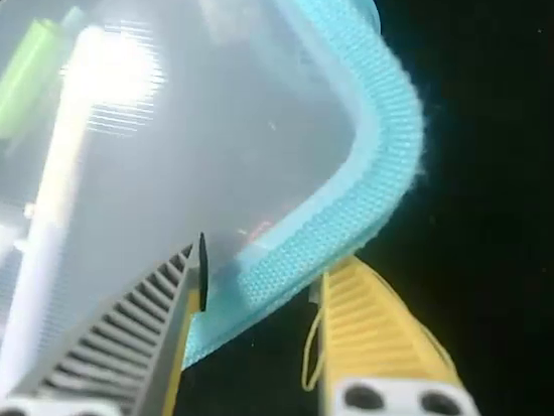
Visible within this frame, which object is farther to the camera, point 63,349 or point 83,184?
point 83,184

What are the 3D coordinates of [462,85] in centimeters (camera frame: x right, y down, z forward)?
(7.8, -5.2, 19.6)

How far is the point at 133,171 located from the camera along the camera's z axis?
170 mm

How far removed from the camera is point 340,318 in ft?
0.301

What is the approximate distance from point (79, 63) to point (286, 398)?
154mm

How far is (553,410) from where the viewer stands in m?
0.172

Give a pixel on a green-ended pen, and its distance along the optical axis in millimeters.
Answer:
(18, 79), 183 millimeters

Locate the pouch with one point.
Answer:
(247, 104)

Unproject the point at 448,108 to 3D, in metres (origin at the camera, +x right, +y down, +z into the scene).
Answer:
(0.072, -0.042, 0.195)

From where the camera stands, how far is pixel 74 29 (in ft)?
0.599

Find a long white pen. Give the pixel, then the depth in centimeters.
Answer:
[49, 195], 17.6 centimeters

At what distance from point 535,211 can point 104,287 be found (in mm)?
167

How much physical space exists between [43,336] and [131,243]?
0.047 metres

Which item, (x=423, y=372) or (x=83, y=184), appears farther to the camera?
(x=83, y=184)

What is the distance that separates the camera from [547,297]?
17.8 centimetres

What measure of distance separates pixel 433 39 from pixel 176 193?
130 mm

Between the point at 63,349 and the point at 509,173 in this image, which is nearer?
the point at 63,349

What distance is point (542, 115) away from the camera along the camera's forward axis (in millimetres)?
192

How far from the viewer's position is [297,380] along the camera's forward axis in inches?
6.98

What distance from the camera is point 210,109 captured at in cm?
16.8
